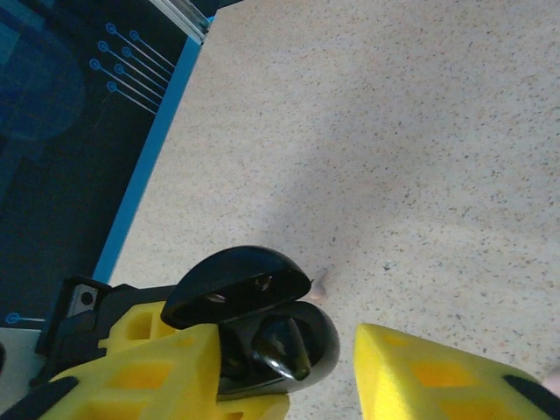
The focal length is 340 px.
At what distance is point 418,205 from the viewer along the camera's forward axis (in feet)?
1.066

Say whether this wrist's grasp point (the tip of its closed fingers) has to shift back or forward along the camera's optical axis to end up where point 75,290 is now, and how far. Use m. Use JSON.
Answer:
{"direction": "forward", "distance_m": 0.064}

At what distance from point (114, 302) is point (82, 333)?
1.6cm

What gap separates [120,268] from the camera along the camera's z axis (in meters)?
0.577

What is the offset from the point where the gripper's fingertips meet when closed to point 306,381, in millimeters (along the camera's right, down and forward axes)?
(6, 17, 11)

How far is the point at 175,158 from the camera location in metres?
0.589

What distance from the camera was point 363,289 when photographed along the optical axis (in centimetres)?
32.9

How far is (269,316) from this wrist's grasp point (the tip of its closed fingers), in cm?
1.1

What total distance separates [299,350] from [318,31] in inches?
19.53

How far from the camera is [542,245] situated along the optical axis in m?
0.260

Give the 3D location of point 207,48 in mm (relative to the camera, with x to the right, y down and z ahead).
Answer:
(-140, -314, 649)

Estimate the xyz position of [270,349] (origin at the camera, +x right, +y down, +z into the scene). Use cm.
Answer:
(-0.3, 3.7, 9.3)

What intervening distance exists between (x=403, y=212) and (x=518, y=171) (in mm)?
99

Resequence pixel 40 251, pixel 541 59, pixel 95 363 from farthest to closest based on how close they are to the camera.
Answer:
pixel 40 251
pixel 541 59
pixel 95 363

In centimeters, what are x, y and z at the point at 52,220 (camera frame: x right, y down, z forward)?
(-39.1, 1.1, 58.2)

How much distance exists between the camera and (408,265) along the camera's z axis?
1.025ft

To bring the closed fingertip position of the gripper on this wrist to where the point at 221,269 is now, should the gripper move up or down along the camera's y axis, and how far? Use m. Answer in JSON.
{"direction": "up", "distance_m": 0.019}

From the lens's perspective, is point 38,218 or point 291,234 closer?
point 291,234

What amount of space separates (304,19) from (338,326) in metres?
0.440

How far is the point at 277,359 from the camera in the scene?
3.61 inches

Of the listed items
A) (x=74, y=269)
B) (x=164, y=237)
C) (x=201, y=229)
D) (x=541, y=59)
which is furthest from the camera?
(x=74, y=269)

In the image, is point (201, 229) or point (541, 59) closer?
point (541, 59)

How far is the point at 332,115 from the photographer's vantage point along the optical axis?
0.421 metres

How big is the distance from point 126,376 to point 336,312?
11.30 inches

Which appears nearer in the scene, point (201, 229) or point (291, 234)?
point (291, 234)

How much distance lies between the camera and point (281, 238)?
0.404 meters

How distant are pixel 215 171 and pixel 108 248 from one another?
296mm
